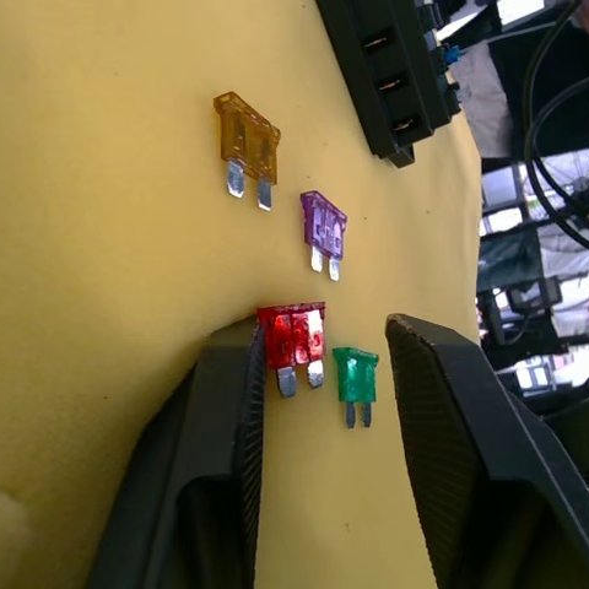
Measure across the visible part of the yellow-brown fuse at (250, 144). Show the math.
Actual size ~ 2.3 cm
Endpoints: (244, 100), (259, 206)
Size in pixels = sqrt((259 - 244)**2 + (206 - 100)**2) = 107 px
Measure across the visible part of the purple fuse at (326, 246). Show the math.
Actual size ~ 2.4 cm
Endpoints: (322, 194), (330, 279)
Size in pixels = sqrt((330 - 322)**2 + (279 - 194)**2) = 85 px
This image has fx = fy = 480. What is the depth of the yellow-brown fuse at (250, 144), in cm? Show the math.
Depth = focal length * actual size / size in pixels = 480 * 2.3 / 107 = 10.3 cm
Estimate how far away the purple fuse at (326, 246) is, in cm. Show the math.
Depth = focal length * actual size / size in pixels = 480 * 2.4 / 85 = 13.6 cm
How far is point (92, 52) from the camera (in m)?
0.08
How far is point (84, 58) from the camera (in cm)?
7.7
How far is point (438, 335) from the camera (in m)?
0.08
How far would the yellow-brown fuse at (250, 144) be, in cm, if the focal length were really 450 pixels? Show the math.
Depth = focal length * actual size / size in pixels = 450 * 2.3 / 107 = 9.7 cm
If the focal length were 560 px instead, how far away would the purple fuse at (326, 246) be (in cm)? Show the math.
Depth = focal length * actual size / size in pixels = 560 * 2.4 / 85 = 15.8 cm
